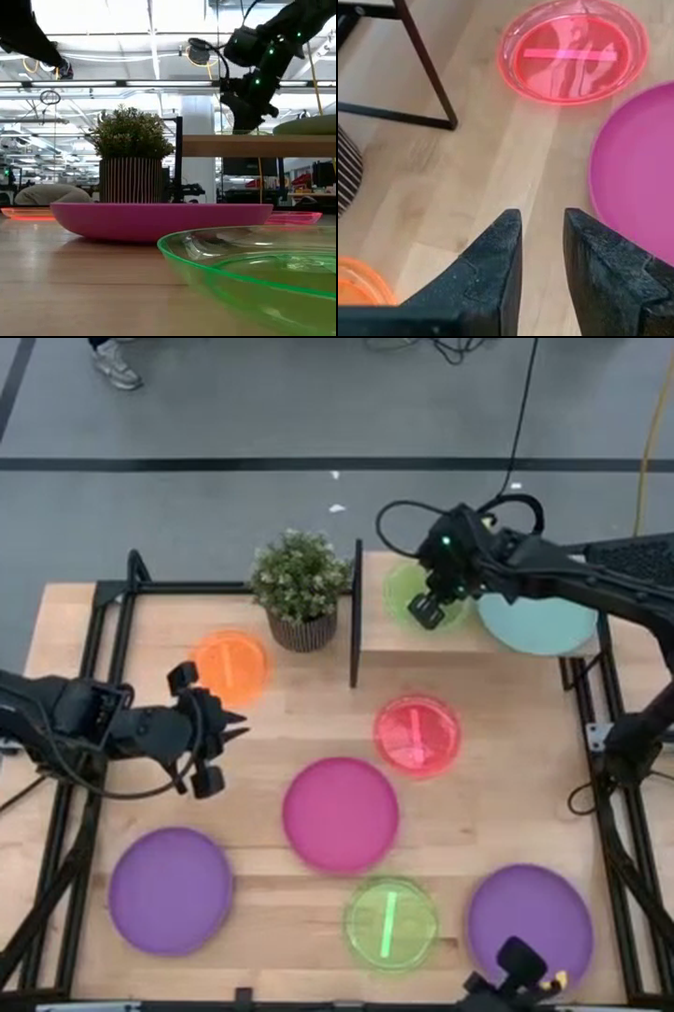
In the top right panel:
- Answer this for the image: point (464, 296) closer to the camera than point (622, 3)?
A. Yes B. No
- A
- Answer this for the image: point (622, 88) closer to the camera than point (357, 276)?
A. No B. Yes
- A
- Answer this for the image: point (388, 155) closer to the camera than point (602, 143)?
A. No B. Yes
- A
